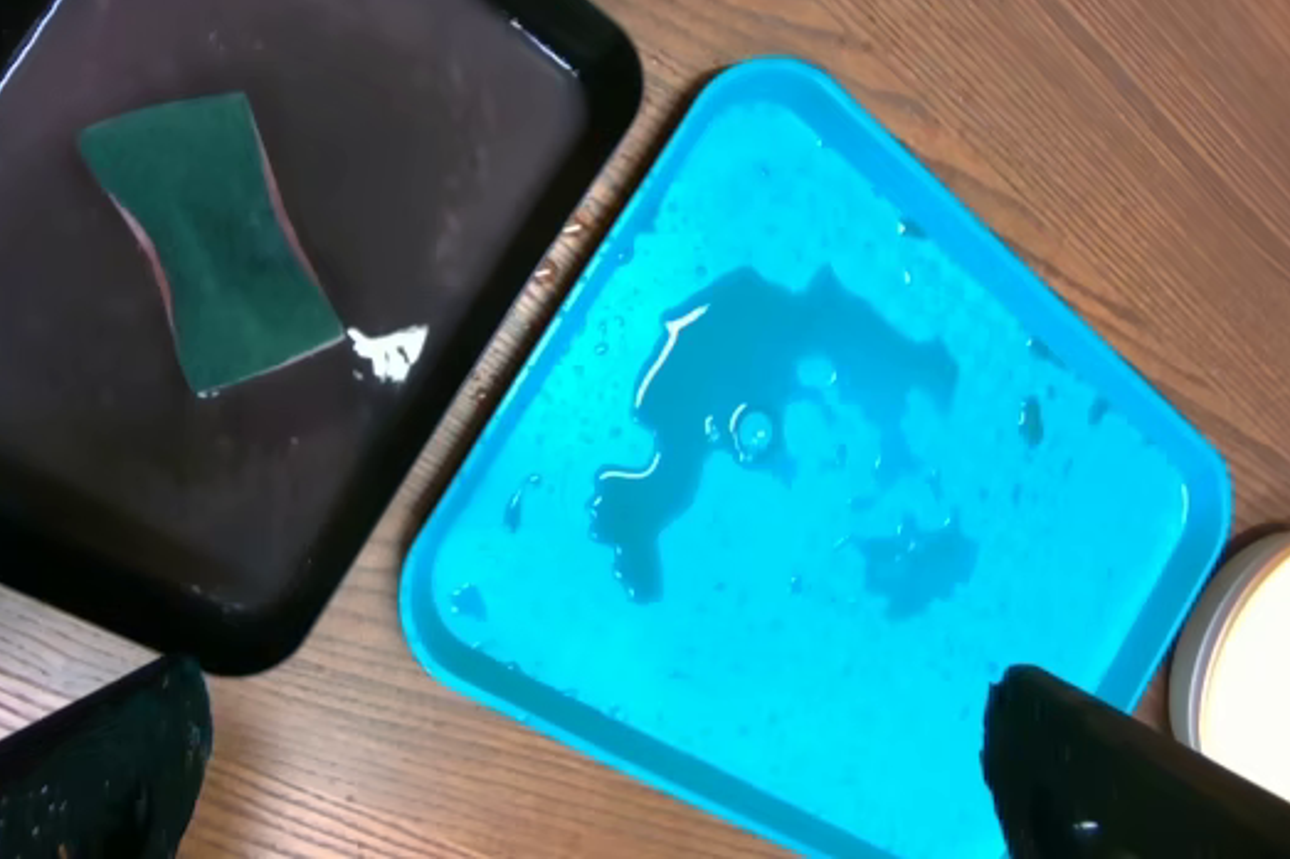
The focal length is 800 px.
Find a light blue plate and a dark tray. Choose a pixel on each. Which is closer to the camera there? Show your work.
Light blue plate: pixel (832, 489), depth ≈ 38.7 cm
Dark tray: pixel (16, 440), depth ≈ 27.6 cm
Depths: 27.6 < 38.7
Closer to the camera: dark tray
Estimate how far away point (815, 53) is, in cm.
35.8
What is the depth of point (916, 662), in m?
0.419
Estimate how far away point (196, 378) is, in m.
0.268
